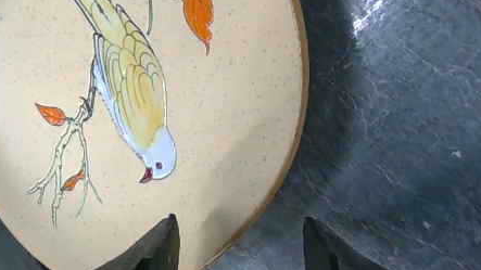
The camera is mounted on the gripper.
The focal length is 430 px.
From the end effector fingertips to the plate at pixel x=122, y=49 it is 9.2 cm.
